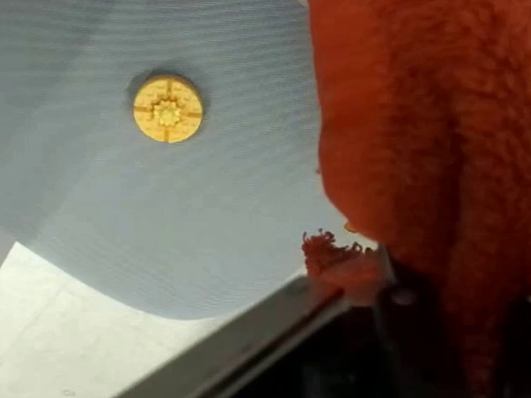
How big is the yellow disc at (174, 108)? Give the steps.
Real span ~ 7.0 cm
Edges: (133, 108), (202, 108)
Span in the image = 202 - 133 = 69 px
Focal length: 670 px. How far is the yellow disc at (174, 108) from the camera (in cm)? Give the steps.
Depth = focal length * real span / span in the image = 670 * 7.0 / 69 = 68.0 cm
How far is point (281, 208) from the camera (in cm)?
77.5
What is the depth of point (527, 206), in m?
0.13
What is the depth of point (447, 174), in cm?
14.3
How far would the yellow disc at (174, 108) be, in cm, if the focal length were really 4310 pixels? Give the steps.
Depth = focal length * real span / span in the image = 4310 * 7.0 / 69 = 437.2 cm
